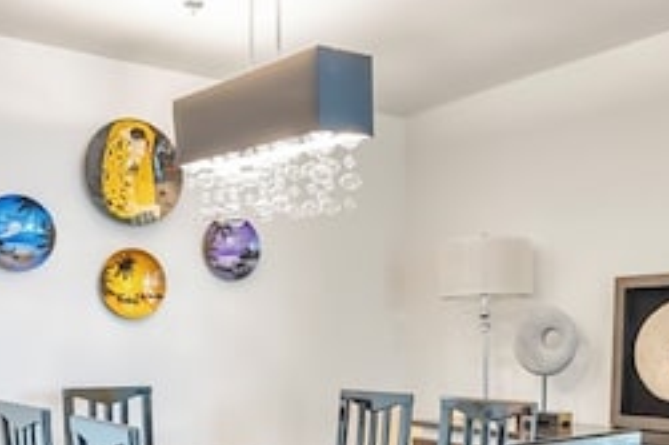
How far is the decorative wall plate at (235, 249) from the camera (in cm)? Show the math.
Edge pixels: (231, 218), (231, 281)
Physical size ~ 31.6 cm
Size in the image = 281 - 218 = 63 px
Focal length ~ 880 px
Depth = focal length * physical size / size in the image = 880 * 31.6 / 63 = 441.4 cm
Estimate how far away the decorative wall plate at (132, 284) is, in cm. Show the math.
Edge pixels: (132, 247), (132, 321)
Physical size ~ 34.2 cm
Size in the image = 321 - 247 = 74 px
Depth = focal length * physical size / size in the image = 880 * 34.2 / 74 = 406.7 cm
